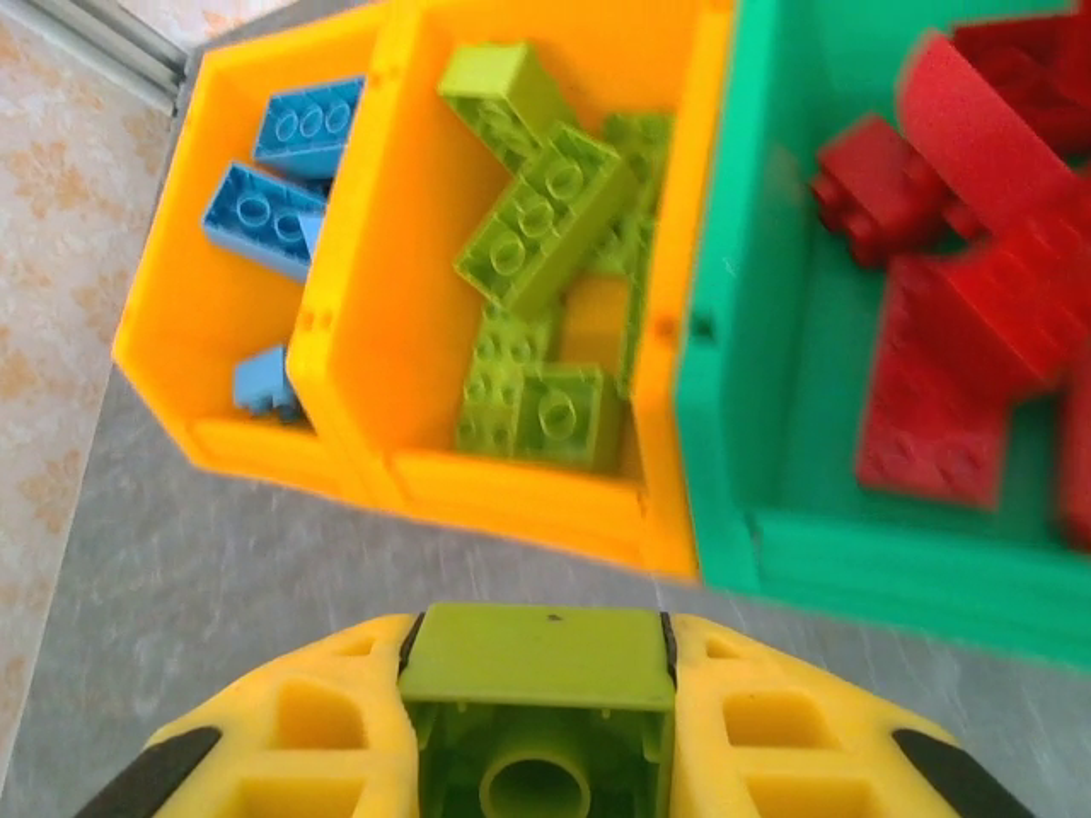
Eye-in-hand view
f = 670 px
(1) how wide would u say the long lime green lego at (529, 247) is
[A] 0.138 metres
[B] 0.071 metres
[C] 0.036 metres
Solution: C
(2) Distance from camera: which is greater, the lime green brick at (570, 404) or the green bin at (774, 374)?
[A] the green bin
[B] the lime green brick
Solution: B
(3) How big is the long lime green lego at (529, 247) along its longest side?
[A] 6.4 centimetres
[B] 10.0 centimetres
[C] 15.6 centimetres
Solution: A
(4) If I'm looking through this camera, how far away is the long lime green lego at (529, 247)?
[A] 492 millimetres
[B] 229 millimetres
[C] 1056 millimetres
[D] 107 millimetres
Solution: B
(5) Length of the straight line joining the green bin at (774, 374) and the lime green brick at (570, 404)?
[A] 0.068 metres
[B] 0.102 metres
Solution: A
